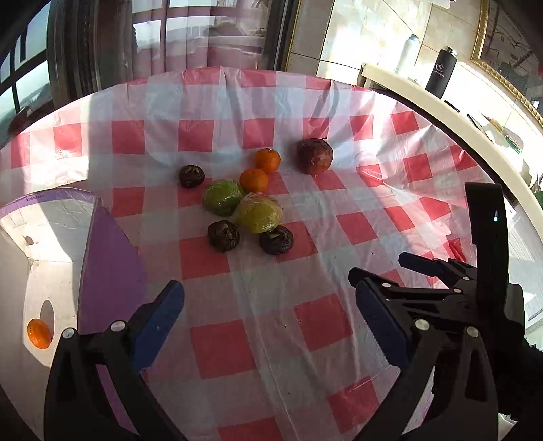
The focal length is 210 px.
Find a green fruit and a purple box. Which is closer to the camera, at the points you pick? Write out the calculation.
Green fruit: at (222, 198), depth ≈ 26.7 cm
Purple box: at (108, 257), depth ≈ 12.3 cm
Depths: 12.3 < 26.7
Closer to the camera: purple box
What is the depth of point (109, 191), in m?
0.254
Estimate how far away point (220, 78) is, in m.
0.245
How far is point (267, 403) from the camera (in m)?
0.146
